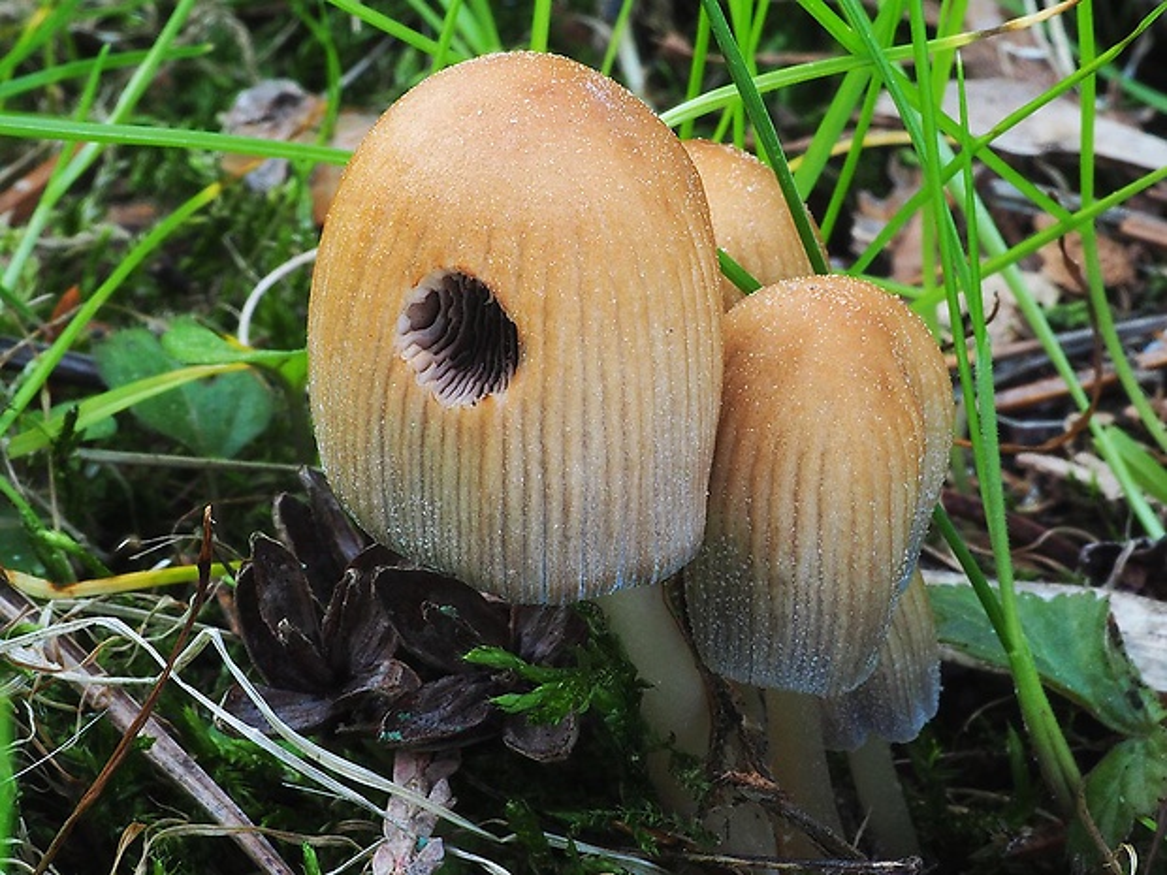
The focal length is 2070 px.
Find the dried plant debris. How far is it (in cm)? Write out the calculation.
Pixel: (386, 642)
Edge pixels: (239, 582), (575, 717)
Span in pixels = √((575 − 239)² + (717 − 582)²) = 362 px
Real span ≈ 2.8 cm
Distance = focal length × real span ÷ span in pixels = 2070 × 2.8 ÷ 362 = 16.0 cm
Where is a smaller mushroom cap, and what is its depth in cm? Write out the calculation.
Pixel: (817, 484)
Edge pixels: (780, 687), (855, 281)
Span in pixels = √((855 − 780)² + (687 − 281)²) = 413 px
Real span ≈ 2.8 cm
Distance = focal length × real span ÷ span in pixels = 2070 × 2.8 ÷ 413 = 14.0 cm
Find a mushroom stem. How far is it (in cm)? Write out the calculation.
Pixel: (663, 682)
Edge pixels: (639, 588), (695, 813)
Span in pixels = √((695 − 639)² + (813 − 588)²) = 232 px
Real span ≈ 1.8 cm
Distance = focal length × real span ÷ span in pixels = 2070 × 1.8 ÷ 232 = 16.1 cm
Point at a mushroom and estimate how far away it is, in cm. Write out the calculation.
Pixel: (529, 347)
Edge pixels: (467, 64), (676, 793)
Span in pixels = √((676 − 467)² + (793 − 64)²) = 758 px
Real span ≈ 4.8 cm
Distance = focal length × real span ÷ span in pixels = 2070 × 4.8 ÷ 758 = 13.1 cm
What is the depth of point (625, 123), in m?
0.132
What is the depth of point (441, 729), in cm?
15.4
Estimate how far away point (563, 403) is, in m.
0.130
